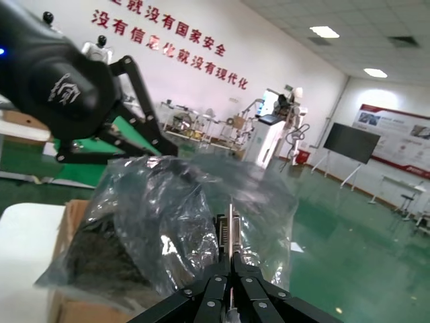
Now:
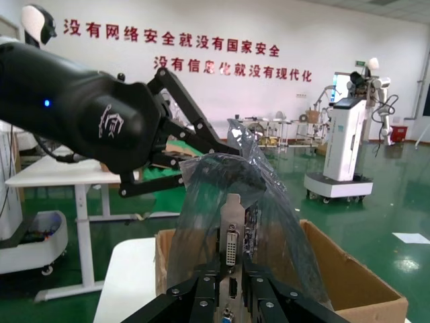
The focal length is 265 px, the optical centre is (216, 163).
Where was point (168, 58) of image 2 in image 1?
[111, 17]
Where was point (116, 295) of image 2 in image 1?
[0, 259]
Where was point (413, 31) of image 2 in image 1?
[333, 75]
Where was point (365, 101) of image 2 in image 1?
[284, 123]
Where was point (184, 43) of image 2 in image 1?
[132, 7]
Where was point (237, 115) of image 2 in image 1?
[169, 100]
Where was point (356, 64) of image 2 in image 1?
[285, 88]
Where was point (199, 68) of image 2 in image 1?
[142, 40]
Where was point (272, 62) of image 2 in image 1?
[215, 60]
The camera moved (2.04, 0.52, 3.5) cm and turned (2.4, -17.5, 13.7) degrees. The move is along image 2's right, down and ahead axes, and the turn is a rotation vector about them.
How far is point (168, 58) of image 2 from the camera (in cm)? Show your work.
Match in image 1: (111, 17)
Lens distortion: small
Without the rotation = (111, 17) rotated by (-2.4, 17.5, -13.7) degrees = (171, 59)
Disparity in x = 171 - 168 = 3 px, too small to triangulate
Depth by eye: about 519.2 cm
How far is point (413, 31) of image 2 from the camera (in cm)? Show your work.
Match in image 1: (333, 75)
Lens distortion: small
Without the rotation = (333, 75) rotated by (-2.4, 17.5, -13.7) degrees = (414, 31)
Disparity in x = 414 - 413 = 1 px, too small to triangulate
Depth by eye: about 602.6 cm
